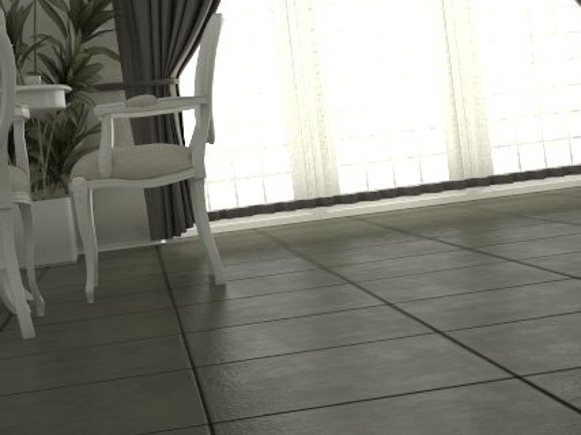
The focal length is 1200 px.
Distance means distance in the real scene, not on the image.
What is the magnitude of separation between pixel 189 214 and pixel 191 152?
2.14 metres

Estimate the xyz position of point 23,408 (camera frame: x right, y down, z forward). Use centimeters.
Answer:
(-59, 42, 270)

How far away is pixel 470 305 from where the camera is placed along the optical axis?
11.1ft

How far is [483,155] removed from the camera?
23.8 feet

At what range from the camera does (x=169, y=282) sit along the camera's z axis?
4948mm

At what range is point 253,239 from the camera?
6.58 metres

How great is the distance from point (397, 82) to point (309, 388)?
482cm

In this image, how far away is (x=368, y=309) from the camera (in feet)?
11.6

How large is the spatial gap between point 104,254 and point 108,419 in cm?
438

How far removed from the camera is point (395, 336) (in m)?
3.03

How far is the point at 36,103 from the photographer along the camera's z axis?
4.42 m

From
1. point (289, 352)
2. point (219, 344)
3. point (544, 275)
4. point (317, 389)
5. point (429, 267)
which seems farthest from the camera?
point (429, 267)

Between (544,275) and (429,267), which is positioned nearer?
(544,275)

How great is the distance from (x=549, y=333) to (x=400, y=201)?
476cm

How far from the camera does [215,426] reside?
2.30m

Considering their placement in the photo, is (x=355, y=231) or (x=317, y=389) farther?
(x=355, y=231)

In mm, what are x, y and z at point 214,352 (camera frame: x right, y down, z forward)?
(-195, 346, 3118)

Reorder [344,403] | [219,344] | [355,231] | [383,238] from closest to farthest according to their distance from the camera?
[344,403] < [219,344] < [383,238] < [355,231]

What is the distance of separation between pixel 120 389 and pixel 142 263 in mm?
3227

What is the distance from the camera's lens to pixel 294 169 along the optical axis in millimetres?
7205

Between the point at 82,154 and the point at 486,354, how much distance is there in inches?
174

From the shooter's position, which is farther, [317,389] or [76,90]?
[76,90]

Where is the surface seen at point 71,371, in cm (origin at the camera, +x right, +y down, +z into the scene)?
(-56, 39, 309)
